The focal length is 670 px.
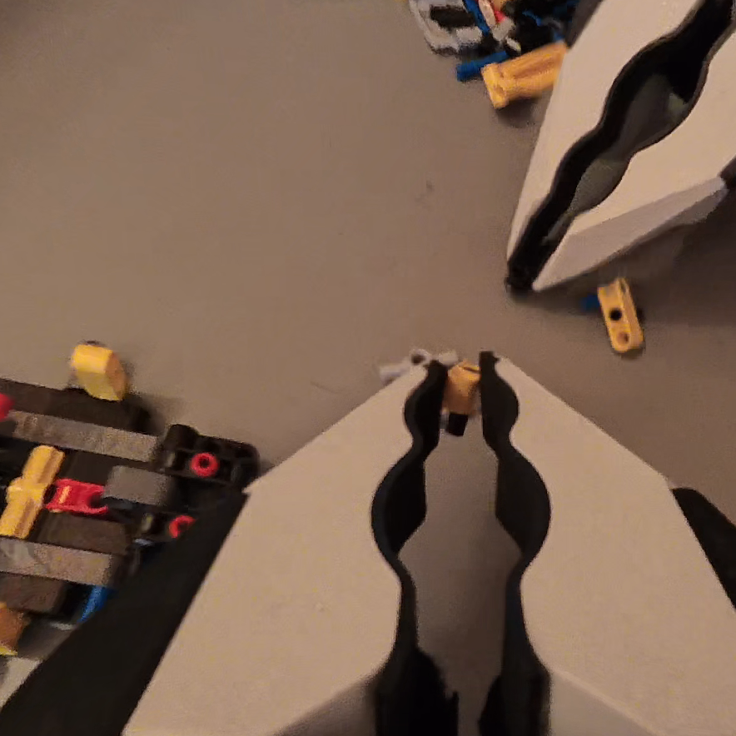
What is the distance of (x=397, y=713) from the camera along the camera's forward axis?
70mm

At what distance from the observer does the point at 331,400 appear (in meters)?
0.204

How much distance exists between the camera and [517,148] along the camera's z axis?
0.267 metres

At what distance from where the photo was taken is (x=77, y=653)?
0.075 m

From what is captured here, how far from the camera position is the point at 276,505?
0.094 meters

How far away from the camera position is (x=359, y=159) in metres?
0.260

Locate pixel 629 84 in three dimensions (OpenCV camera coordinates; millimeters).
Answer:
(80, -84, 198)

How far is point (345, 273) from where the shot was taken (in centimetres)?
23.1

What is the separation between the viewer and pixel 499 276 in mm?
232

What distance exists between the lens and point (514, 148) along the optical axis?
0.875 ft

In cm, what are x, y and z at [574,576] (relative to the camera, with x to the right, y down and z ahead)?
(2.5, 2.5, 7.7)
